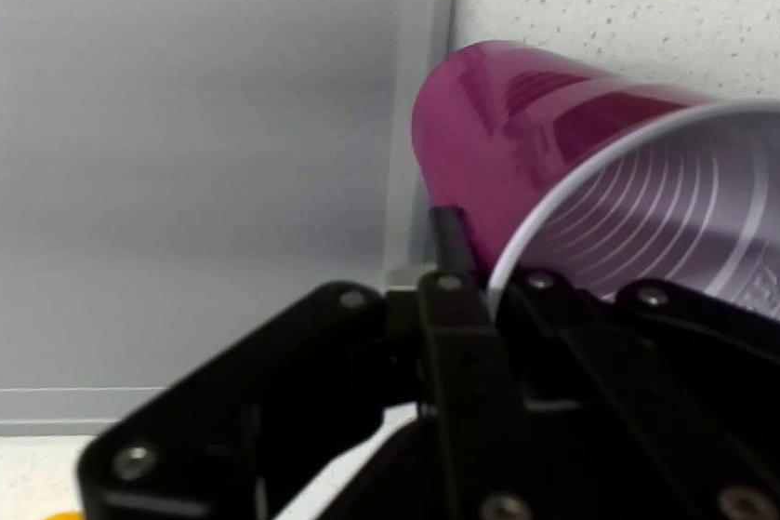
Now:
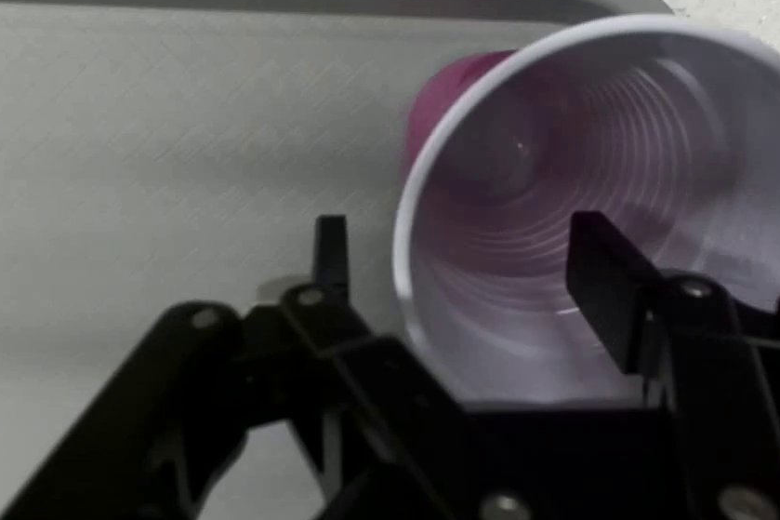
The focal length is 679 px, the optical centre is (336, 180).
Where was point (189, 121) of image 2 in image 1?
out of view
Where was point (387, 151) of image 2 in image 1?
[205, 6]
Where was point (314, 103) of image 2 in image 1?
out of view
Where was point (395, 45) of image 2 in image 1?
out of view
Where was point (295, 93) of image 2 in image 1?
out of view
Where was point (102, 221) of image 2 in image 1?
out of view
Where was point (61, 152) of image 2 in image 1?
out of view
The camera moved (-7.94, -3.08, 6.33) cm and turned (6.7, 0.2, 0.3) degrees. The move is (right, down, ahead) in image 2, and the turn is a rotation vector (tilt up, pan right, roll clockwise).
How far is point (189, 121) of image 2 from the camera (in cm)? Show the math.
Same point in image 1: out of view, so can't triangulate
Depth ≈ 24.3 cm
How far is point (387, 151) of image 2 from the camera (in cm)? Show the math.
Same point in image 1: (205, 6)
Lens distortion: small
With the camera's turn undone = (205, 6) rotated by (-6.7, -0.2, -0.3) degrees = (205, 89)
Parallax in x = 205 - 387 = -182 px
Pixels from centre = 205 - 336 = -131 px
Depth = (focal length × move right - pixels from centre × move ahead) / parallax = (679 × (-7.94) - (-131) × 6.33) / (-182) = (-5391.26 - (-829.23)) / (-182) = -4562.03 / (-182) = 25.1 cm
